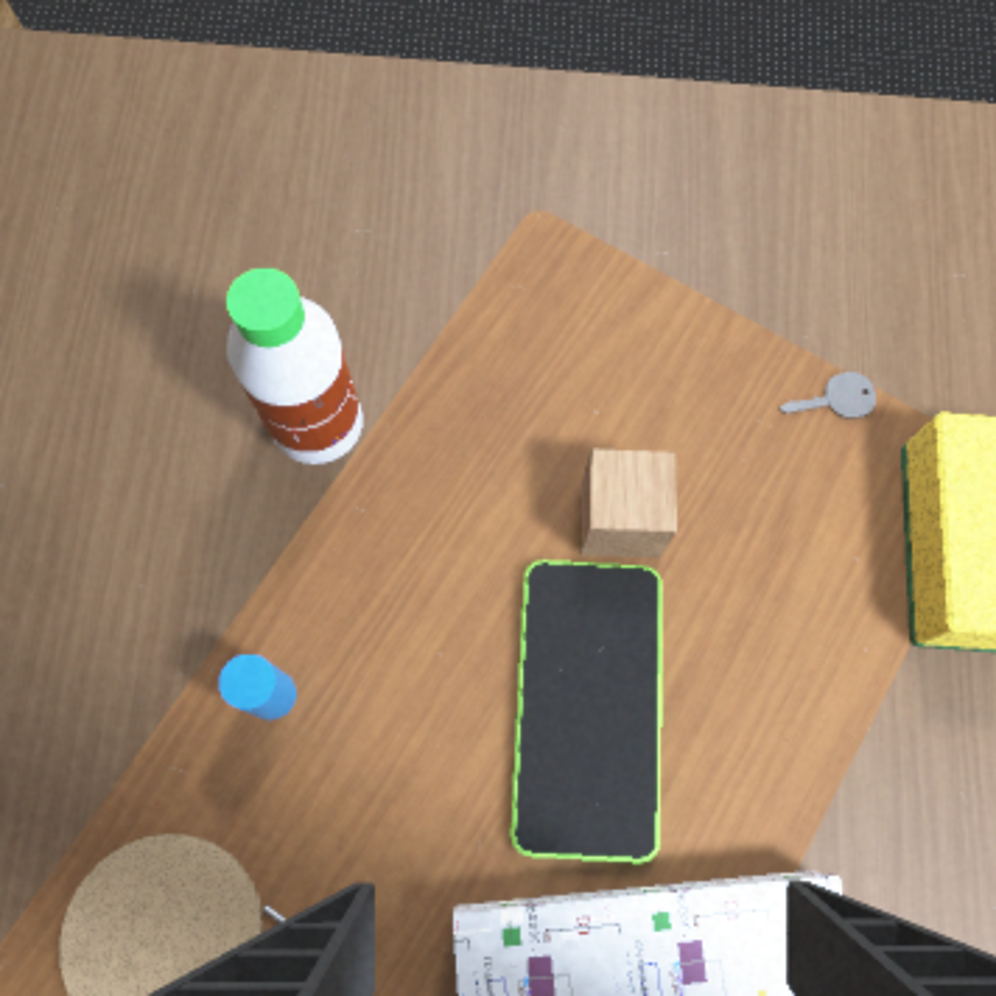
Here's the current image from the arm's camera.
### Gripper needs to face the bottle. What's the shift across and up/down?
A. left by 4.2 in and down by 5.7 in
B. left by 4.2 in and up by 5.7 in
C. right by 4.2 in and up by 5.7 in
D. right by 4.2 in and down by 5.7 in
B

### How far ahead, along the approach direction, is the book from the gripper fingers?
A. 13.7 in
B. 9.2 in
B

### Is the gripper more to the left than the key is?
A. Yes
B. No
A

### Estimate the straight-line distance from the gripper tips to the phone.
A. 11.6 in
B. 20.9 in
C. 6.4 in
A

